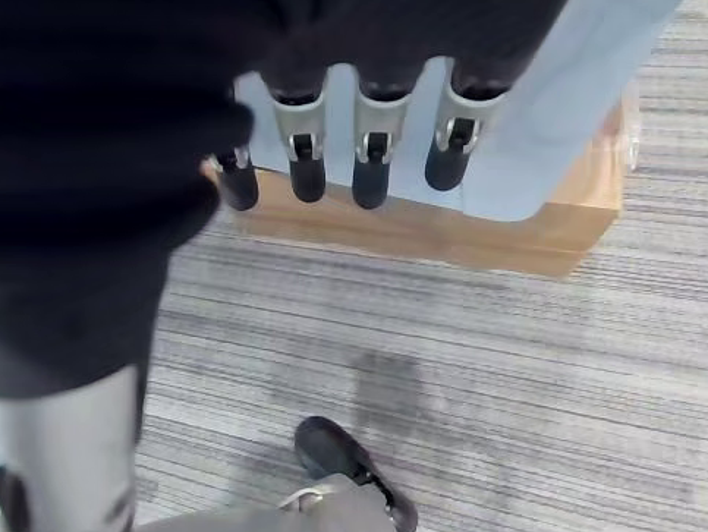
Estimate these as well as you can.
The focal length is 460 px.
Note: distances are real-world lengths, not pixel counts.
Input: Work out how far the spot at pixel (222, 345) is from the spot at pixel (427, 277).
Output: Going straight from the spot at pixel (222, 345) to the spot at pixel (427, 277) covers 12.2 inches.
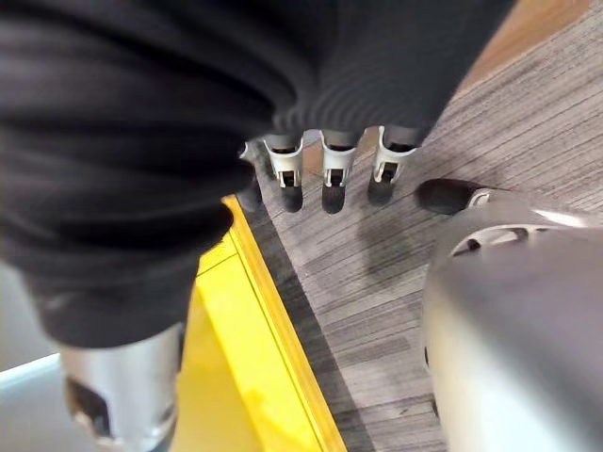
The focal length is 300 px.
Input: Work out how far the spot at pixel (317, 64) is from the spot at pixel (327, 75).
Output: Going straight from the spot at pixel (317, 64) to the spot at pixel (327, 75) covers 0.2 inches.
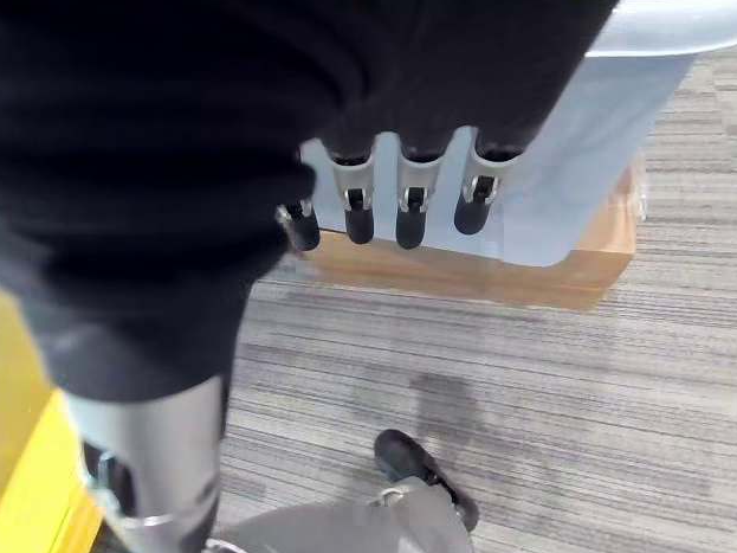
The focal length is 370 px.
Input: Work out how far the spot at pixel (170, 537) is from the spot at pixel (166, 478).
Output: Going straight from the spot at pixel (170, 537) to the spot at pixel (166, 478) covers 0.6 inches.
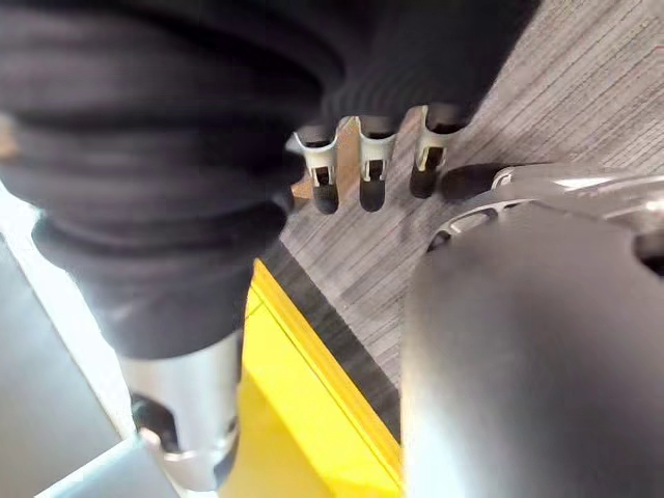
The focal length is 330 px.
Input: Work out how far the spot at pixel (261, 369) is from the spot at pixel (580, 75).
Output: Going straight from the spot at pixel (261, 369) to the spot at pixel (580, 75) covers 26.4 inches.
